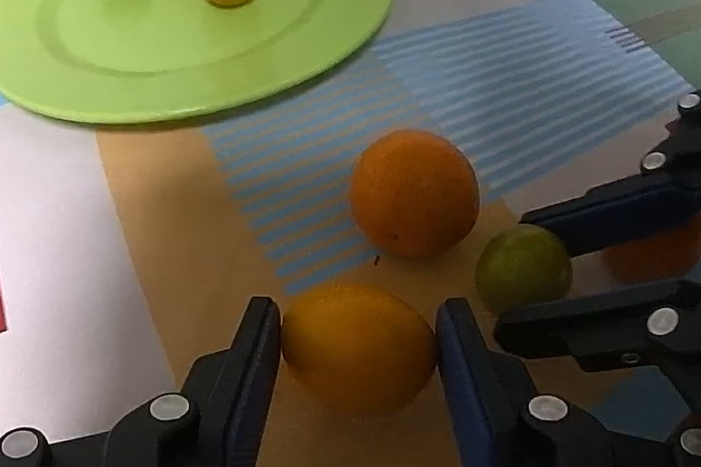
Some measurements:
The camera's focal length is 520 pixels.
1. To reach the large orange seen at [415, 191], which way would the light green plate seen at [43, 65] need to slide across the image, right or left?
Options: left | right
right
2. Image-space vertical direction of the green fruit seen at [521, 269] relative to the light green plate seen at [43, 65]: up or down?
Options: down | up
down
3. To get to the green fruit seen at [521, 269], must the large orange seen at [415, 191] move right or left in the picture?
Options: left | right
right
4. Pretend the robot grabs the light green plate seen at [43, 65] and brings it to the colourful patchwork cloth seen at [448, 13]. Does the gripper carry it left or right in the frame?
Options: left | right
right
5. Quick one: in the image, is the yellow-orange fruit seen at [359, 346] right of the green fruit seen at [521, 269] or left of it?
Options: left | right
left
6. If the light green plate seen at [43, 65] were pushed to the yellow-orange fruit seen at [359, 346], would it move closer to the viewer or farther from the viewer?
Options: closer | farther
closer
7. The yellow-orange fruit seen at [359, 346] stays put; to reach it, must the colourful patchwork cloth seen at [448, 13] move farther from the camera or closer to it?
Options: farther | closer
closer
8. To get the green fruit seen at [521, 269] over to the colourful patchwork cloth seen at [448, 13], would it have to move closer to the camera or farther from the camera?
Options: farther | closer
farther
